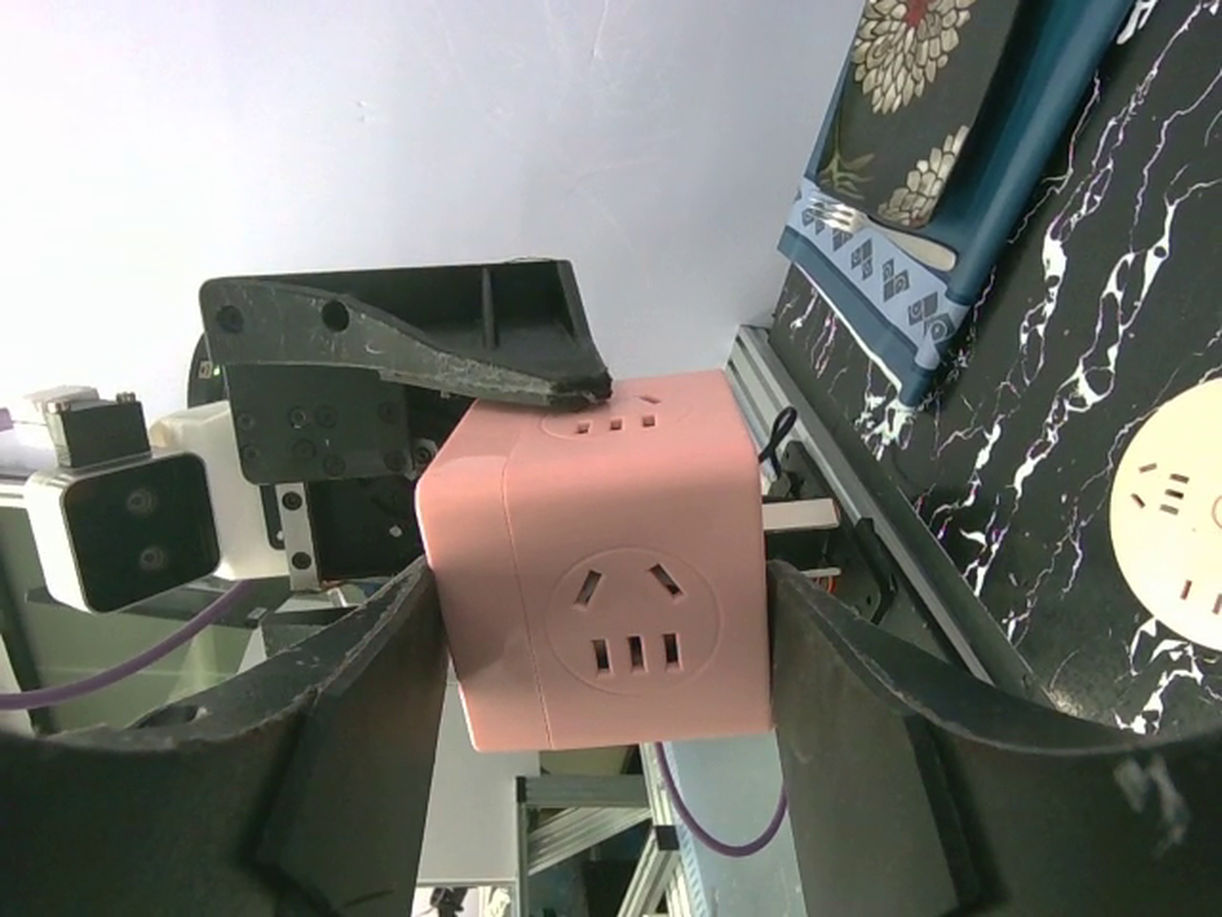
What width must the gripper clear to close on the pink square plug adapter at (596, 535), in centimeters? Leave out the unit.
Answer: 5.6
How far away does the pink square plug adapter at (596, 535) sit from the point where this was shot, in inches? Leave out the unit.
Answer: 5.0
